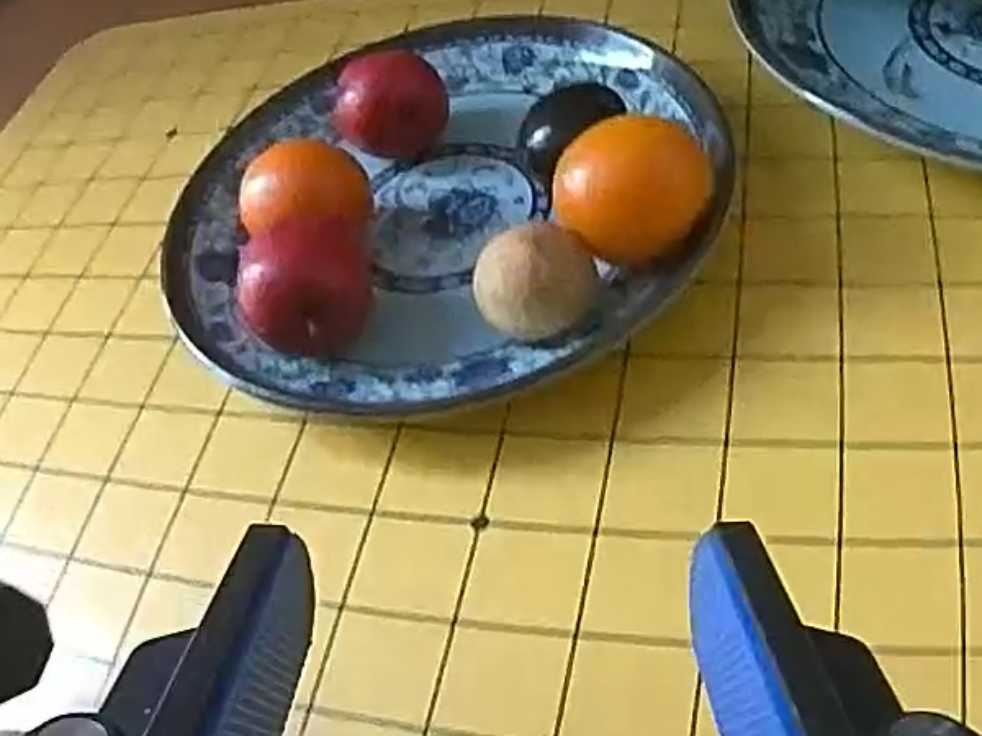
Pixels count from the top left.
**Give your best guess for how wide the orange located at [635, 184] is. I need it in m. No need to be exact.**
0.03 metres or so.

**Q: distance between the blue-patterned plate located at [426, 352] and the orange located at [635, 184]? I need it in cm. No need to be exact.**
Looks like 6 centimetres.

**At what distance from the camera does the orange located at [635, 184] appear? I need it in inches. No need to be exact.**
Roughly 8 inches.

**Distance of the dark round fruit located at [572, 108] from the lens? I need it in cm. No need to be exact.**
Somewhere near 24 centimetres.

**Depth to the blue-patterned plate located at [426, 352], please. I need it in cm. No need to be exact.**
The camera is 23 centimetres from the blue-patterned plate located at [426, 352].

